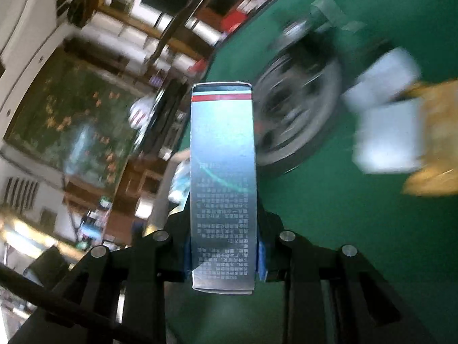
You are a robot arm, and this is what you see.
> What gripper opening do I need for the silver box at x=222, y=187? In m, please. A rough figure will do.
0.03 meters
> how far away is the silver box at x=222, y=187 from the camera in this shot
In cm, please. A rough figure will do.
9 centimeters
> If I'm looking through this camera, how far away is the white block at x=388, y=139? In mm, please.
106 millimeters
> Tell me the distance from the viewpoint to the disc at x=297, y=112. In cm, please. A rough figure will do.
23 centimeters
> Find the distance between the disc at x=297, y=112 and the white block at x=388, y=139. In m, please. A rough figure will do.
0.13 meters
